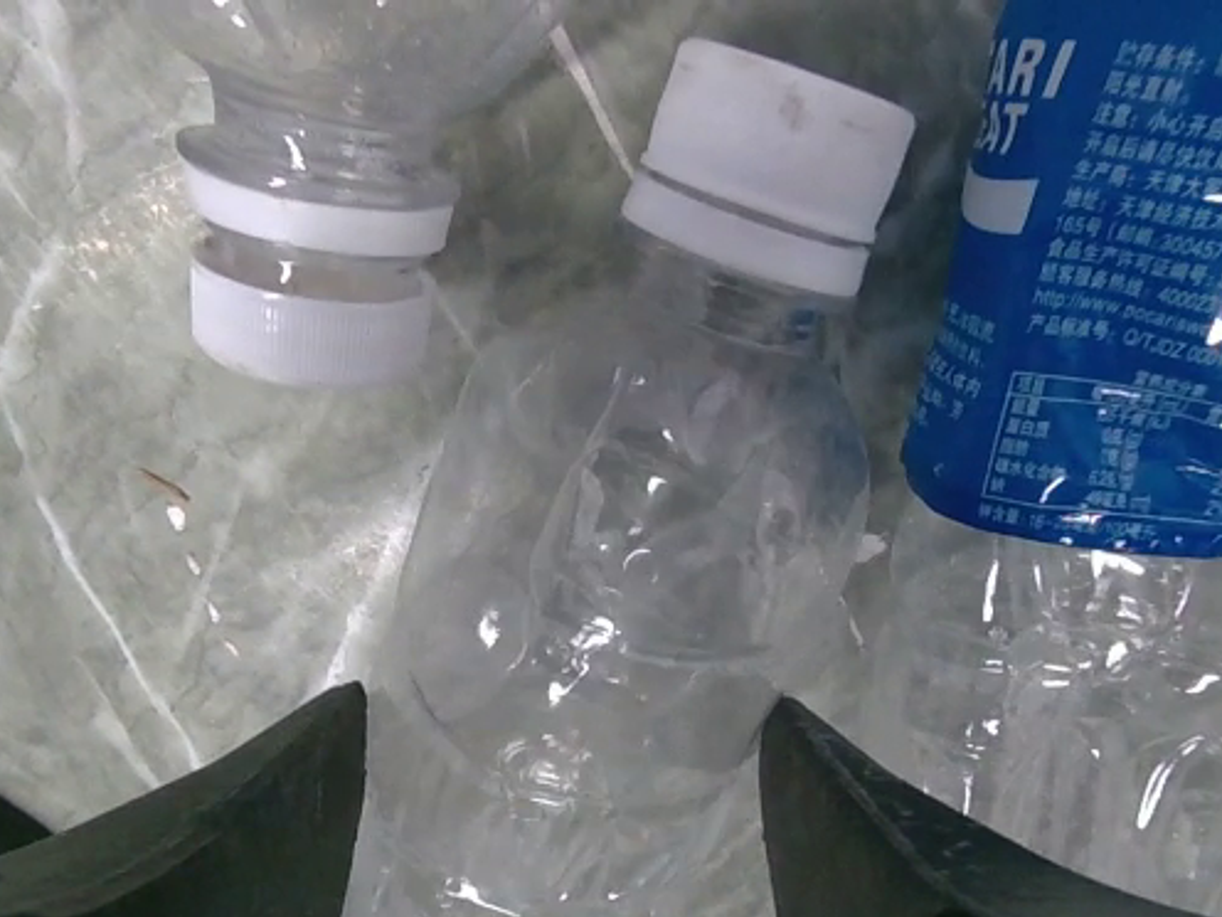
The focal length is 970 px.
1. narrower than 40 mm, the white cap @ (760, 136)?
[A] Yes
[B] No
A
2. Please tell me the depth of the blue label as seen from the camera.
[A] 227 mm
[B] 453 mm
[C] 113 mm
C
